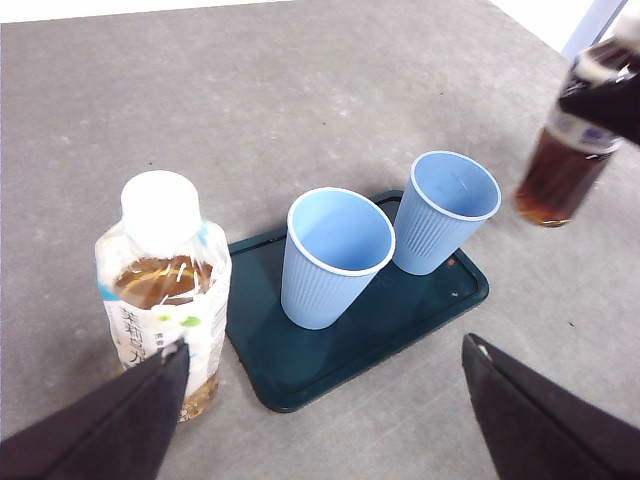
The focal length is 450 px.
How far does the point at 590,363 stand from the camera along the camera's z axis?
45.7cm

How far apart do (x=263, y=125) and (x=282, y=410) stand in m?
0.349

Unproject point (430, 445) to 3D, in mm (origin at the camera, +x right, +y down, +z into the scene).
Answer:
(83, 166, 369)

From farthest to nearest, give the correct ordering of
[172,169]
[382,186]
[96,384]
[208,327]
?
1. [382,186]
2. [172,169]
3. [96,384]
4. [208,327]

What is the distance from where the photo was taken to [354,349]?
1.317 ft

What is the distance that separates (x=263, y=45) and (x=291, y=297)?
45.4 centimetres

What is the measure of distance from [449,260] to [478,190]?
0.315 ft

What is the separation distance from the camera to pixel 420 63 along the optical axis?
29.60 inches

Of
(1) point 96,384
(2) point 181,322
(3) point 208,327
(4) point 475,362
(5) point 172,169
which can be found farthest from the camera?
(5) point 172,169

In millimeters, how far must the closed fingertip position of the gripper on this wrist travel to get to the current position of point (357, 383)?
280

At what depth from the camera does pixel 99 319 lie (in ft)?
1.207

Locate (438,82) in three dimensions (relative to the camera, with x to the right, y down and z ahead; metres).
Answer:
(0.177, -0.253, 0.726)

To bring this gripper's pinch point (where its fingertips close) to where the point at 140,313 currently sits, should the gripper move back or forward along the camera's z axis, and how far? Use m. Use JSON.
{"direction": "forward", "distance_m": 0.083}

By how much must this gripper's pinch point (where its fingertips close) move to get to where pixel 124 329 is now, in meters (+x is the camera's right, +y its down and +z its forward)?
(-0.101, 0.014, 0.102)

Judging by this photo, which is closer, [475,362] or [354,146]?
[475,362]

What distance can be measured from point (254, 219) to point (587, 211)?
0.447m

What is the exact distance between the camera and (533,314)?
0.480m

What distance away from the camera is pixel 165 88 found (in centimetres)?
56.1

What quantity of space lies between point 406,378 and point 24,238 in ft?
1.162

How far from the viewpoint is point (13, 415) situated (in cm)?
31.3

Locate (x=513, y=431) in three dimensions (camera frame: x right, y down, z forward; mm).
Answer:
(38, 39, 94)

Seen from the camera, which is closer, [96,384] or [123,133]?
[96,384]

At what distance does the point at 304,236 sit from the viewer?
0.375 meters

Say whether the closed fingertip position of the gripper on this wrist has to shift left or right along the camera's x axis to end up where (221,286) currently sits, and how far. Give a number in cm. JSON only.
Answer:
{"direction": "left", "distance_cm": 5.4}

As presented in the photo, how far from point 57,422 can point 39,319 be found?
1.077 feet

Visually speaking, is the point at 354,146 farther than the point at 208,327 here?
Yes

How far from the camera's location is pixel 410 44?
2.568 ft
